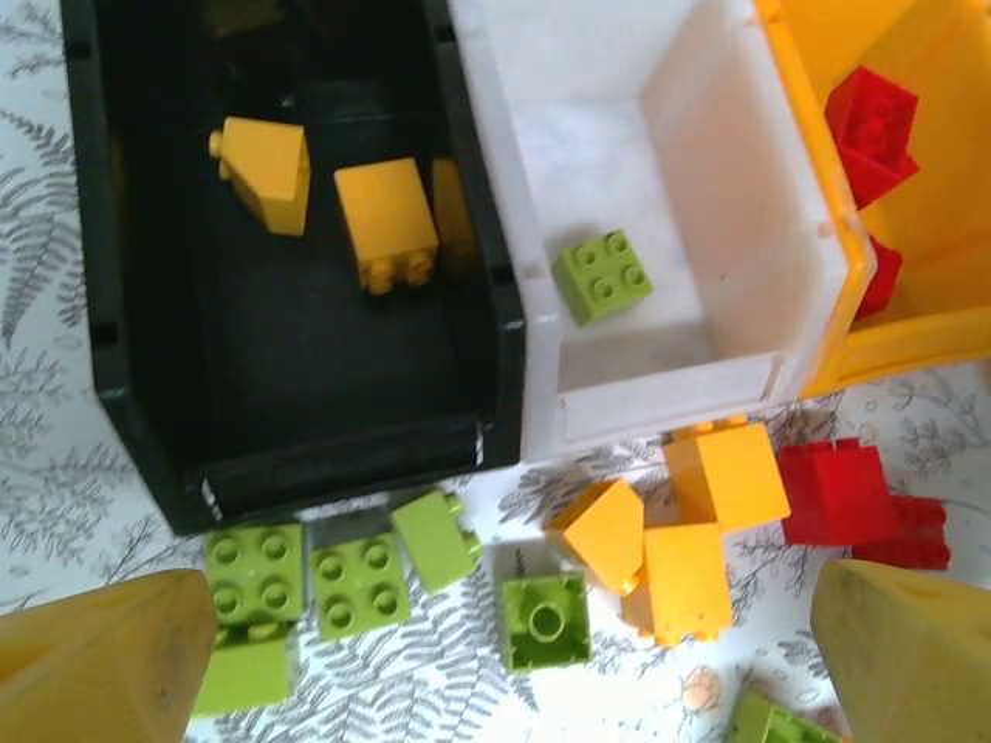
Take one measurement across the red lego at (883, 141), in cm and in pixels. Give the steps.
Physical size ≈ 5.4 cm
Edges: (858, 69), (898, 182)
Size in pixels = √((898 - 858)² + (182 - 69)²) = 120 px
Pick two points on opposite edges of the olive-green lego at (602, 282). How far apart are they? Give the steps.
Physical size ≈ 3.2 cm
Edges: (583, 243), (617, 311)
Size in pixels = √((617 - 583)² + (311 - 243)²) = 76 px
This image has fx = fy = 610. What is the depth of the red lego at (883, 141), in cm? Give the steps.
Distance from the camera = focal length · physical size / size in pixels = 610 · 5.4 / 120 = 27.4 cm
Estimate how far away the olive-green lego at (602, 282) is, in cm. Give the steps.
Distance from the camera = focal length · physical size / size in pixels = 610 · 3.2 / 76 = 25.7 cm
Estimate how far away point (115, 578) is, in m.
0.216
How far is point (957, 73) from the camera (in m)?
0.271
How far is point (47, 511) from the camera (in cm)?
21.7
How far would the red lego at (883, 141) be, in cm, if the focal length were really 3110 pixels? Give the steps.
Distance from the camera = focal length · physical size / size in pixels = 3110 · 5.4 / 120 = 139.9 cm
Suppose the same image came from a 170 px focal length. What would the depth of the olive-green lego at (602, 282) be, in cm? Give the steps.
Distance from the camera = focal length · physical size / size in pixels = 170 · 3.2 / 76 = 7.2 cm
